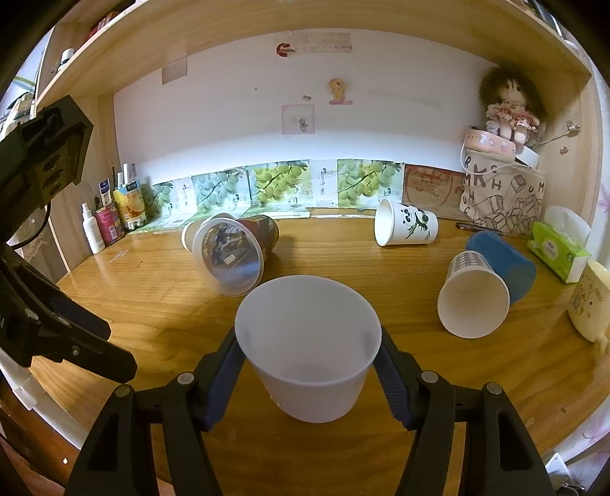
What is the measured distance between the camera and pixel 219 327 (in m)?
0.222

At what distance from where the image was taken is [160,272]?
0.316 m

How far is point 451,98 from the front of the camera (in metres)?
0.359

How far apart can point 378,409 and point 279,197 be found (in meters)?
0.495

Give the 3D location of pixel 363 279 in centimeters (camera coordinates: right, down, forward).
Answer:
(6.6, 1.2, 28.0)

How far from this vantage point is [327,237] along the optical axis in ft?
1.251

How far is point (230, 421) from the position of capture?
13.9 cm

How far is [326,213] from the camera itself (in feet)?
1.570

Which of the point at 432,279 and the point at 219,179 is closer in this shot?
the point at 432,279

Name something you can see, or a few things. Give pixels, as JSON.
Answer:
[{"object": "white cup", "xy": [309, 343]}]

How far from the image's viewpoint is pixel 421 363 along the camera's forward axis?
173 millimetres

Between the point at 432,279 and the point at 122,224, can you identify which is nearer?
the point at 432,279

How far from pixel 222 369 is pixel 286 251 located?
0.274 metres

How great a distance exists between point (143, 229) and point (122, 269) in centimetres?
22.1

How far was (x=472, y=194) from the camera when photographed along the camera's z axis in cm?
41.4

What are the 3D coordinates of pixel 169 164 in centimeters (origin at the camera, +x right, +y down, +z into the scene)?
(-37.1, -27.9, 49.9)

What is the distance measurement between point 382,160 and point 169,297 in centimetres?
48.8

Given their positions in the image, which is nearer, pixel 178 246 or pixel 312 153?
pixel 178 246
